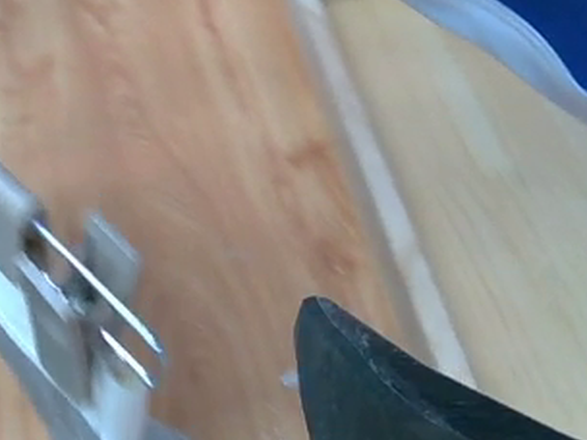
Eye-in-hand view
* **the spot at pixel (x=219, y=8) distance from lens (millimeters):** 674
* **extra depth of the spot at pixel (x=192, y=137) over the spot at pixel (x=560, y=359) (millimeters):** 115
* **depth of the spot at pixel (x=165, y=383) (millimeters):** 483
